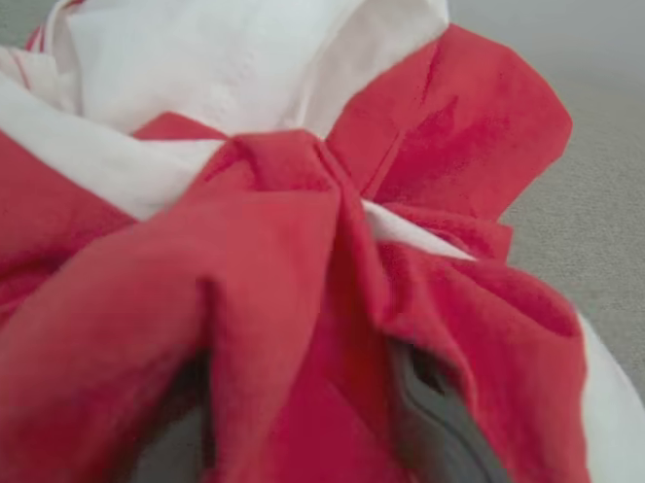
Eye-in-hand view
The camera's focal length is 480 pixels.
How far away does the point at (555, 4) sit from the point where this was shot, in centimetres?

around 52 centimetres

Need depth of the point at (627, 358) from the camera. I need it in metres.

around 0.19 metres

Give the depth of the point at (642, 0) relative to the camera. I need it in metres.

around 0.52 metres

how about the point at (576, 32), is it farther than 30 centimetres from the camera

yes

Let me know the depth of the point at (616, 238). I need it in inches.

around 9 inches

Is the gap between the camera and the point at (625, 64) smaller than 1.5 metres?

yes

